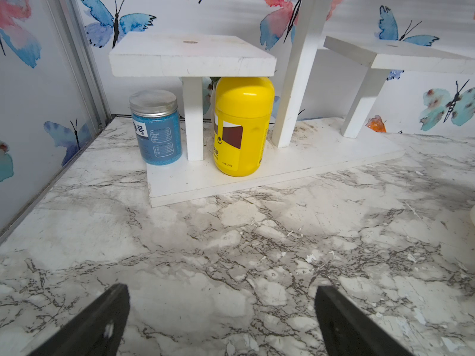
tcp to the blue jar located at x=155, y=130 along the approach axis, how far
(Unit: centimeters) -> 20.0
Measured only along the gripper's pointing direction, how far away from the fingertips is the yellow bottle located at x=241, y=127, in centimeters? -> 17.4
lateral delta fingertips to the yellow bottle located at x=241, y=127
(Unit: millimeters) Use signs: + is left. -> -24
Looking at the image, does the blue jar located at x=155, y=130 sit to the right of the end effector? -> no
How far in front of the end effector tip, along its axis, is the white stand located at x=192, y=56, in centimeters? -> 13.9
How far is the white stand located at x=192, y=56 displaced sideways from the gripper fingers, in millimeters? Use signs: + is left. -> 25
